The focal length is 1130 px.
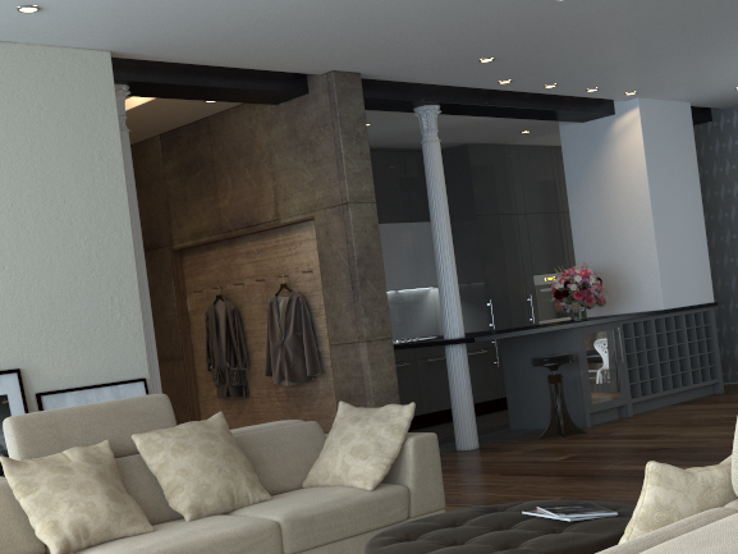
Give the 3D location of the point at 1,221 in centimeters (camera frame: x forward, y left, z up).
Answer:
(650, 205, 31)

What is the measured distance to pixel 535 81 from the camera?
9509mm

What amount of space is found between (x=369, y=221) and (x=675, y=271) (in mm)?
4039

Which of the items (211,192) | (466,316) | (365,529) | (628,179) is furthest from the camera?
(466,316)

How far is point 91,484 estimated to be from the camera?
4730 millimetres

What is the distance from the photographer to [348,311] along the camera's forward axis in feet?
27.3

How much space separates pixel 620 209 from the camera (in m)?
11.1

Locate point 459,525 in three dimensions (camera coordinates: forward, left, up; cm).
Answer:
(433, -35, -96)

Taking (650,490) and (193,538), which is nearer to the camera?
(650,490)

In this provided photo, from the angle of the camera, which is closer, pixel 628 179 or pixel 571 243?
pixel 628 179

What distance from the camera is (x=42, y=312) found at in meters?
6.59

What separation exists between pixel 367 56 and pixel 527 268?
18.2 ft

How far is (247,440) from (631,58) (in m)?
5.07

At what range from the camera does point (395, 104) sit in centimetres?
929

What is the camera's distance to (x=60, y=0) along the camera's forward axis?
6.00 m

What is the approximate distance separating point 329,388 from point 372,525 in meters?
3.57

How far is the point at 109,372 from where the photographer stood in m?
6.83

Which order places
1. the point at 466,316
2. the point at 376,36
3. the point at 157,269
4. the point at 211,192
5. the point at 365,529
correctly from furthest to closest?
the point at 466,316 → the point at 157,269 → the point at 211,192 → the point at 376,36 → the point at 365,529

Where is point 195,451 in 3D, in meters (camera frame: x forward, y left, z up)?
(5.12, 0.78, -0.78)

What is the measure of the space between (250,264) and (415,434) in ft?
13.5

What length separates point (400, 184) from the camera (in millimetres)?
12377

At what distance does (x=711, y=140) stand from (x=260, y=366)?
235 inches
